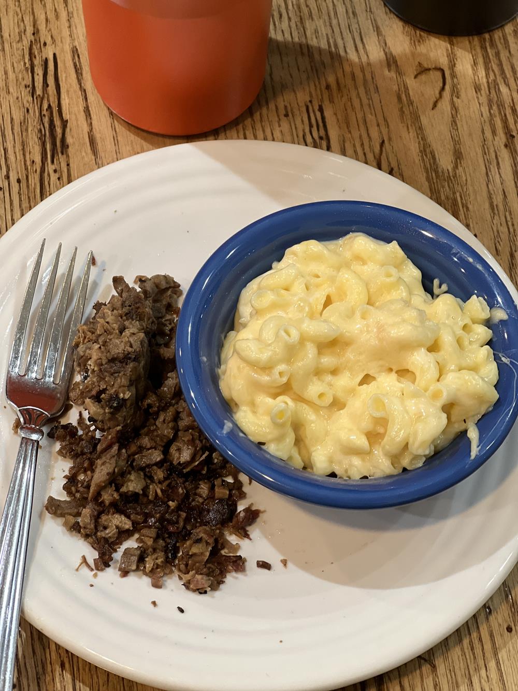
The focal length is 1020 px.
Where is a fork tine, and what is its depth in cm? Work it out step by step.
Location: (26, 313)
Opposite edges: (12, 371), (43, 239)
Apparent span = √((43 − 12)² + (371 − 239)²) = 136 px
Actual span ≈ 5.6 cm
Distance from the camera = focal length × actual span / apparent span = 1020 × 5.6 / 136 = 42.0 cm
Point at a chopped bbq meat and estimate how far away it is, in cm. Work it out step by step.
Location: (145, 450)
Opposite edges: (115, 278), (186, 588)
Apparent span = √((186 − 115)² + (588 − 278)²) = 318 px
Actual span ≈ 12.5 cm
Distance from the camera = focal length × actual span / apparent span = 1020 × 12.5 / 318 = 40.1 cm
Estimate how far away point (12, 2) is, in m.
0.521
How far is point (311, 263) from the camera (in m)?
0.390
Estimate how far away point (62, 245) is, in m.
0.440
